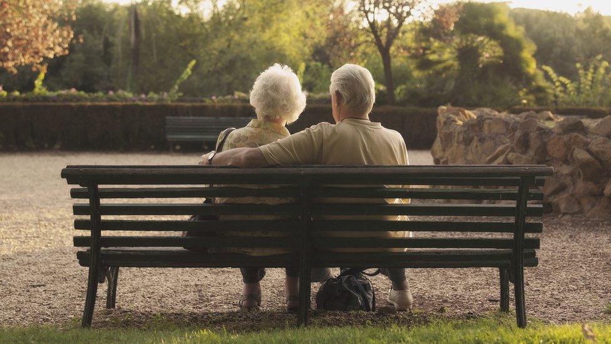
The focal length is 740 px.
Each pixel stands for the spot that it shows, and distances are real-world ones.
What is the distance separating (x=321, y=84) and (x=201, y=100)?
43.1 feet

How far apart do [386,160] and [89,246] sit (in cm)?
153

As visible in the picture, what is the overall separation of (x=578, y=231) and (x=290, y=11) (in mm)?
32478

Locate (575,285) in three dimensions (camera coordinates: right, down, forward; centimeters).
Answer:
(178, 75, 489)

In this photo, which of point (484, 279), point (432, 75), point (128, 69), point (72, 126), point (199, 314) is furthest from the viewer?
point (128, 69)

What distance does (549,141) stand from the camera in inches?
299

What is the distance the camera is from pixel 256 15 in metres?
36.5

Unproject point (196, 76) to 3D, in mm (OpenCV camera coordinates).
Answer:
(-4961, -4374, 33906)

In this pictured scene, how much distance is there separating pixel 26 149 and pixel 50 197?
8330mm

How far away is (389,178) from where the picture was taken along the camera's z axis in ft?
11.1

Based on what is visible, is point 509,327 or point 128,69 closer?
point 509,327

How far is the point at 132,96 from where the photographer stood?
19.6 meters

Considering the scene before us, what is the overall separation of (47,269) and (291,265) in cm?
265

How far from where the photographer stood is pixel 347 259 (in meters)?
3.58

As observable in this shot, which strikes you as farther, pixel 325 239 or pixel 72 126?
pixel 72 126

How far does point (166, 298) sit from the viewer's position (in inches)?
182

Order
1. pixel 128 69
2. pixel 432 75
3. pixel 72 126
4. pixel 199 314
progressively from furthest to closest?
pixel 128 69, pixel 432 75, pixel 72 126, pixel 199 314

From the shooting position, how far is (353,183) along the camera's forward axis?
3.41m

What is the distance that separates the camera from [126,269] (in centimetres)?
555

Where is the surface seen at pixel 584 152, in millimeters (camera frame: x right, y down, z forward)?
(2737, -190, 7285)

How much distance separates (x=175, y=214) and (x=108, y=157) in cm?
1305

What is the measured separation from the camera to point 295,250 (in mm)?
3609
